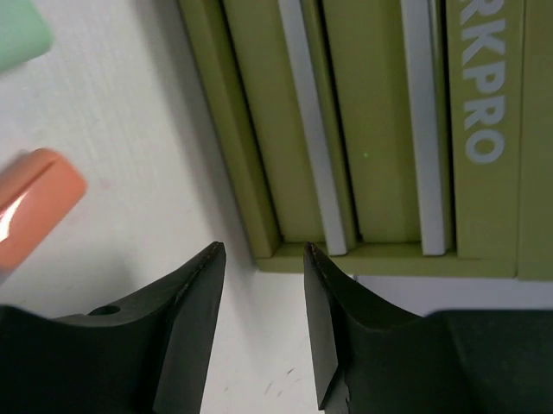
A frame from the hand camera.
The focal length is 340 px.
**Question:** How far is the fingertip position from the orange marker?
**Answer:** 8.5cm

